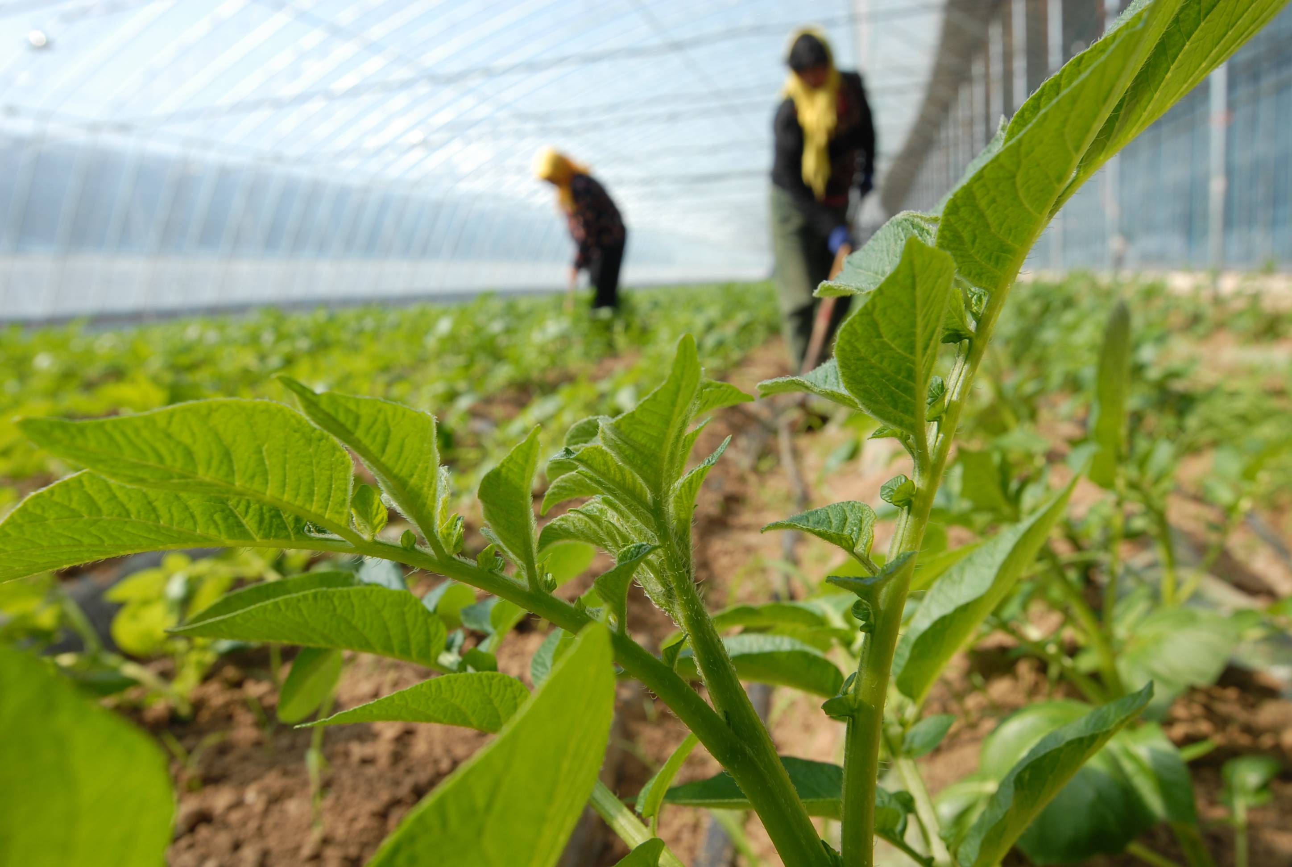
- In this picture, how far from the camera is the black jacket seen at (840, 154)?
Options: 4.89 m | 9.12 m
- 4.89 m
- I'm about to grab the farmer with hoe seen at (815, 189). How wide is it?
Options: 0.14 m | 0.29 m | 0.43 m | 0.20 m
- 0.43 m
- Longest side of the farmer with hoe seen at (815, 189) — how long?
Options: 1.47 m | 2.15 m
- 1.47 m
